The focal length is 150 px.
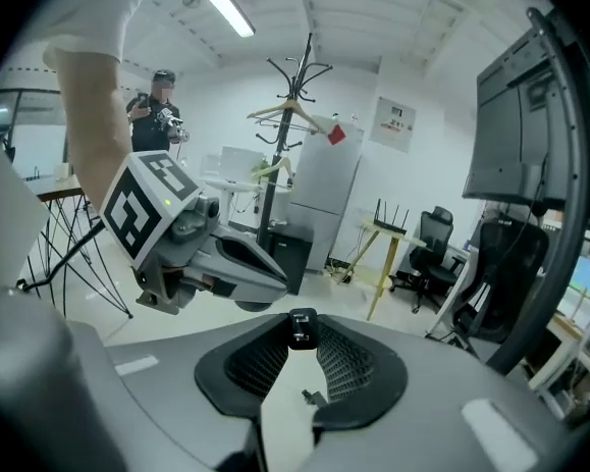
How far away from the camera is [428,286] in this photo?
57.83 inches

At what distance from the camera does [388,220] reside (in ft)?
5.288

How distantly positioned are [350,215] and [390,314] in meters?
1.129

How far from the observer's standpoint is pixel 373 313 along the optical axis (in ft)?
3.817

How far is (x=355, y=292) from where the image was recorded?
143.9 cm

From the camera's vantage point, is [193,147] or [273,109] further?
[193,147]

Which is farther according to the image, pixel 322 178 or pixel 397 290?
pixel 397 290

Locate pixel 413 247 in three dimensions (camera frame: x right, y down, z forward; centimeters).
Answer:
(152.1, 13.7, 166.7)

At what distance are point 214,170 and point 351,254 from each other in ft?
5.833

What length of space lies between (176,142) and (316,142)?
1172 mm

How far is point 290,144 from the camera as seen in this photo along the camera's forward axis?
1758 mm

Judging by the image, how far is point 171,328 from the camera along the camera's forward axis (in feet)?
2.176

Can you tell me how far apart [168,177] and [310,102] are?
2190 mm

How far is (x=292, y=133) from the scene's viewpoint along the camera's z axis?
5.646ft

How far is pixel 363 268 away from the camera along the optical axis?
1378 millimetres

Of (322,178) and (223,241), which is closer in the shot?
(223,241)

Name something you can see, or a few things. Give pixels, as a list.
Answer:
- small black cable plug (302,327)
- coat rack (302,86)

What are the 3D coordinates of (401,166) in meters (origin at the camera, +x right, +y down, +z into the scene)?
(1.192, -0.793, 1.426)
